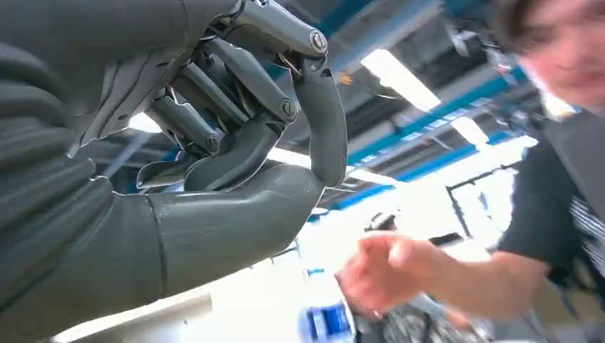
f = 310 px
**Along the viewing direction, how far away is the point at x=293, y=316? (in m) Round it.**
0.53 meters.

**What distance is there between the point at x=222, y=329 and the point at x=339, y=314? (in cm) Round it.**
22 centimeters.

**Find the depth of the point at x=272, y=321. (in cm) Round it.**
50 centimeters.

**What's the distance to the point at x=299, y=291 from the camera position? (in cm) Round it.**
56 centimeters.

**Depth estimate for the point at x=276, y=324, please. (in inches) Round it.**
20 inches.

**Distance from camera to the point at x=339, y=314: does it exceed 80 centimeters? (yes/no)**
No.

